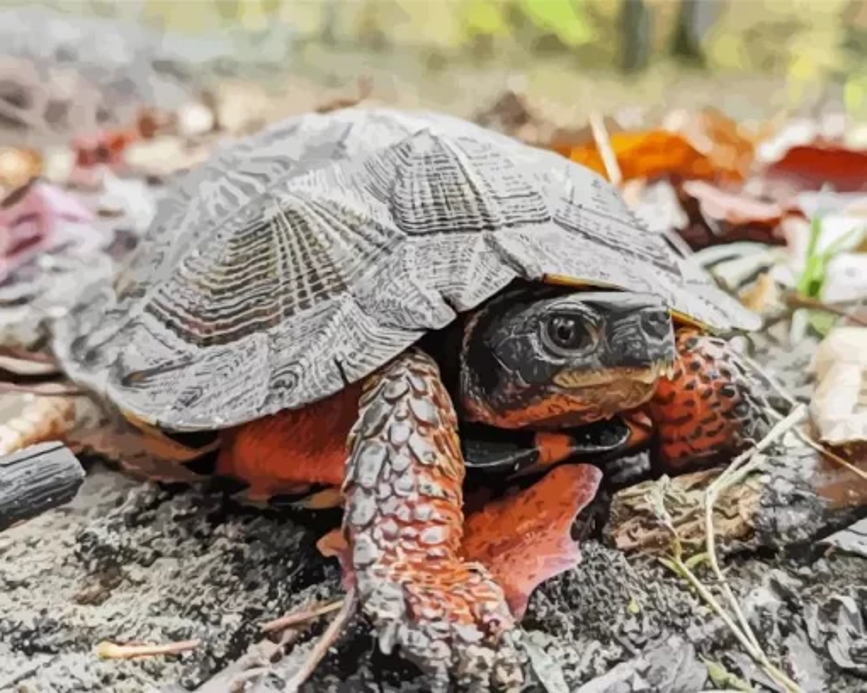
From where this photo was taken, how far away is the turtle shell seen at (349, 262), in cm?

34.9 centimetres.

